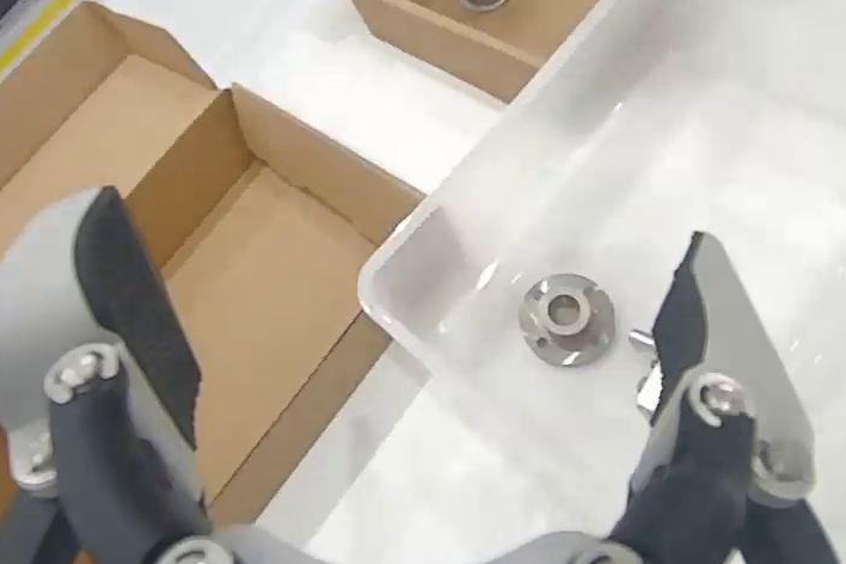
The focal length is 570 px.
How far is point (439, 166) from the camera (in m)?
0.418
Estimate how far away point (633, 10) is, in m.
0.371
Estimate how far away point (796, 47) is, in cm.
34.7
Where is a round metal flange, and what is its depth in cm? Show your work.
Location: (568, 317)
Edge pixels: (520, 319), (614, 319)
Apparent size = 614 - 520 = 94 px
Actual size ≈ 5.4 cm
Depth = focal length * actual size / apparent size = 570 * 5.4 / 94 = 32.7 cm
